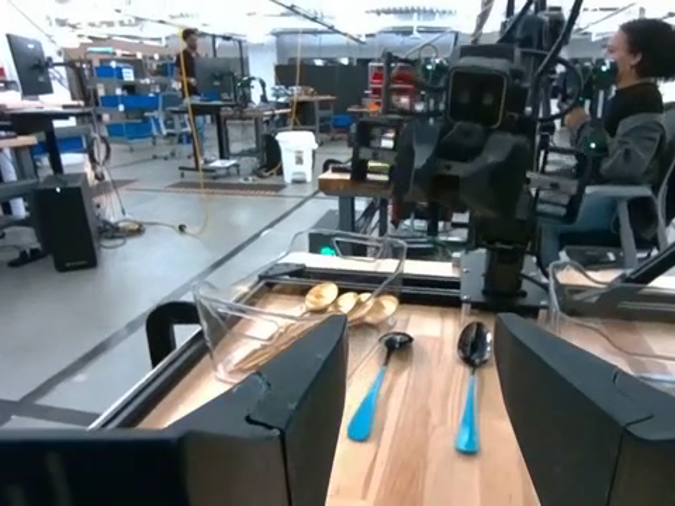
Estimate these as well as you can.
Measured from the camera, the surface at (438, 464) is 0.4 m away.
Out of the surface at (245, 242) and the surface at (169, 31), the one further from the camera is the surface at (169, 31).
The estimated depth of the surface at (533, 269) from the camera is 0.7 m.
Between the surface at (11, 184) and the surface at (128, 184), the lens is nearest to the surface at (11, 184).
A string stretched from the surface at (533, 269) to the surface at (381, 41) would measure 4.8 m.
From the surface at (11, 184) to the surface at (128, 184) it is 2.0 m.
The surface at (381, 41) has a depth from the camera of 4.9 m.
